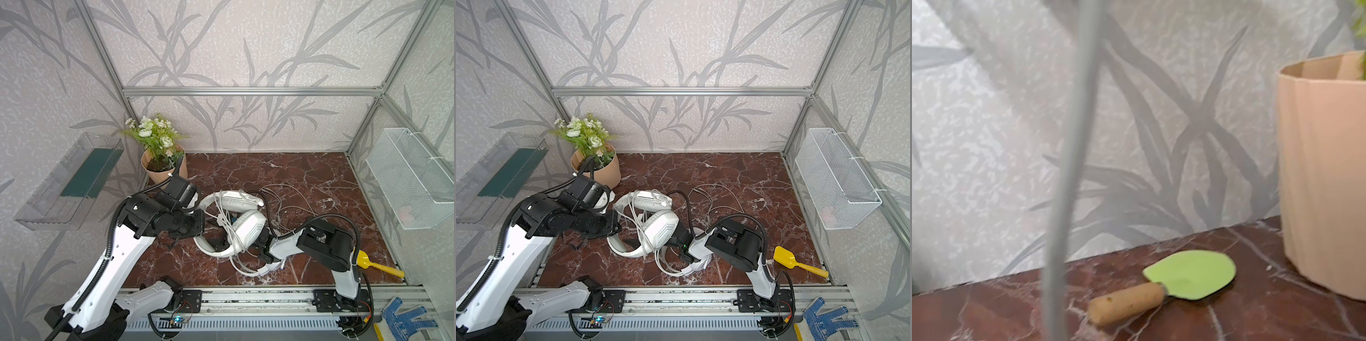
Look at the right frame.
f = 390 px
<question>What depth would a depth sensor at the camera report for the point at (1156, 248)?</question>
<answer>Around 497 mm.</answer>
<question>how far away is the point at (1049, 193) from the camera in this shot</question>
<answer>Roughly 525 mm from the viewpoint.</answer>
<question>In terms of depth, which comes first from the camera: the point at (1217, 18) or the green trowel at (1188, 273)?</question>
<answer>Looks like the green trowel at (1188, 273).</answer>
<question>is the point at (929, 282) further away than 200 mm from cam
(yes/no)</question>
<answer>yes</answer>
